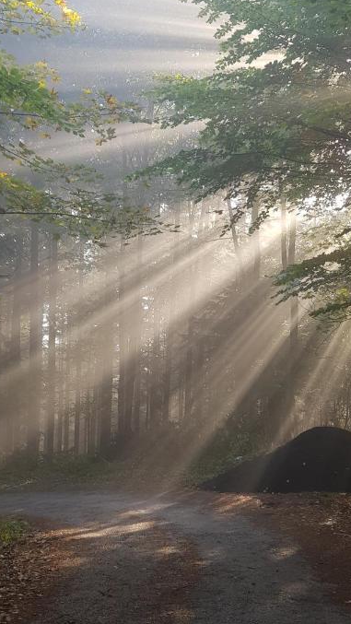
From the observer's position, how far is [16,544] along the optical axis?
10.5m

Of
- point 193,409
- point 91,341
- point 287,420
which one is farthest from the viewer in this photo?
point 91,341

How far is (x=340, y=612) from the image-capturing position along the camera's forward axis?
257 inches

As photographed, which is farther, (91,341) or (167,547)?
(91,341)

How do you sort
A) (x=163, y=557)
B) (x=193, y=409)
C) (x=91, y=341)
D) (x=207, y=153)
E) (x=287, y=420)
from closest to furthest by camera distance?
(x=163, y=557)
(x=207, y=153)
(x=287, y=420)
(x=193, y=409)
(x=91, y=341)

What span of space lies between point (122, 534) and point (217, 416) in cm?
1579

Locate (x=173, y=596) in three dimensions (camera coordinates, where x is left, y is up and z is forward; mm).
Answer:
(22, -3465, 7204)

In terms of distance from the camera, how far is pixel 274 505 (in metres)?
13.3

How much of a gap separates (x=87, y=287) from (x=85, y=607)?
30.8 metres

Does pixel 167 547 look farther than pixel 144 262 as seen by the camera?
No

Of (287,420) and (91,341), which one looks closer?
(287,420)

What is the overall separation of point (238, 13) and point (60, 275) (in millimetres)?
24945

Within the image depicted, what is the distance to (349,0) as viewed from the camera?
26.5 feet

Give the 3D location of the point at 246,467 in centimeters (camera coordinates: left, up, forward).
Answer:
(-199, -437, 1653)

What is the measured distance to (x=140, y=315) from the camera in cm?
3162

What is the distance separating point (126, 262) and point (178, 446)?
10545 mm

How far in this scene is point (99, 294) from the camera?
35.1m

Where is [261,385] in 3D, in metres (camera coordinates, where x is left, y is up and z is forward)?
(-3.54, -3.04, 24.29)

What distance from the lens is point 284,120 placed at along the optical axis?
1009 cm

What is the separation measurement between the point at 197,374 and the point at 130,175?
17.8 metres

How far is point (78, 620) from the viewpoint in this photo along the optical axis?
648cm

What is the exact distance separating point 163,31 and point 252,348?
51.2 ft

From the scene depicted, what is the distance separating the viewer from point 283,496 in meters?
14.2
